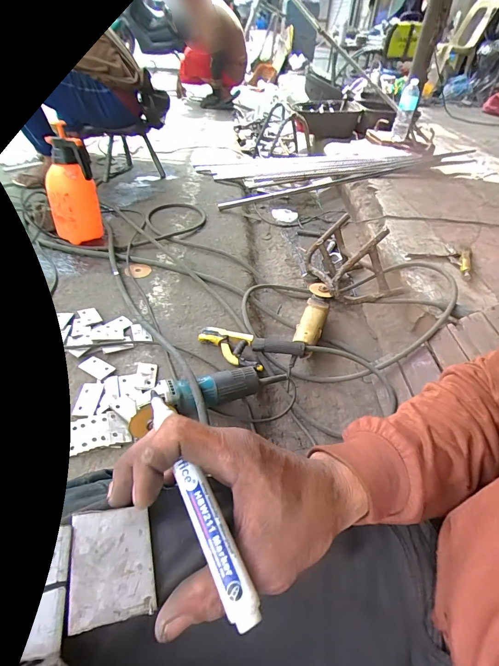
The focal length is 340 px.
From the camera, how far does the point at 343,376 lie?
0.82 m

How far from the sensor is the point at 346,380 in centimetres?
83.0

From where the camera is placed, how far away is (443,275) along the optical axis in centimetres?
95.1

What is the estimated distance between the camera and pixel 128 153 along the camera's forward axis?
1696 mm

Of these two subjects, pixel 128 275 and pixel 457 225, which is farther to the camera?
pixel 457 225

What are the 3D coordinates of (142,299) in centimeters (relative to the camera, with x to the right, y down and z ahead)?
(-28.4, -8.9, 90.8)

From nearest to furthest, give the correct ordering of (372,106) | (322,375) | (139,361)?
(139,361), (322,375), (372,106)

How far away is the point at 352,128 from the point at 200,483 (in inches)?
93.62

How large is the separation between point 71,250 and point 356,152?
152.3 centimetres

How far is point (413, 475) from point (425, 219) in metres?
1.24

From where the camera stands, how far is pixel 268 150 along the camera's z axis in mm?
2110

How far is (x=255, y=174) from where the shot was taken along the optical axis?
1582 mm

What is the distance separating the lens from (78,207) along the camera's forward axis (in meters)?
1.00

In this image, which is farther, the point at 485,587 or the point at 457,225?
the point at 457,225

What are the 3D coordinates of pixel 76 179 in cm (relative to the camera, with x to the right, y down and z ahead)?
(-48.8, -43.1, 96.5)

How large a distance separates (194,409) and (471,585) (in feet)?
1.60

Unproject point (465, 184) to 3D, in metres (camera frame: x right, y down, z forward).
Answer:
(0.987, -0.682, 1.568)

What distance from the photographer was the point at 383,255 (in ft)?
3.72

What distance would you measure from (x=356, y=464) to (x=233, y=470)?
96mm

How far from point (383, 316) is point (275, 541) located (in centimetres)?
93.3

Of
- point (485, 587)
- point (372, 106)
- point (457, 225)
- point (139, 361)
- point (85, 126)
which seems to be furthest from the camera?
point (372, 106)

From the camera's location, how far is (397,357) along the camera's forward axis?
31.45 inches

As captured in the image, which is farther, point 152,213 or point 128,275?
point 152,213
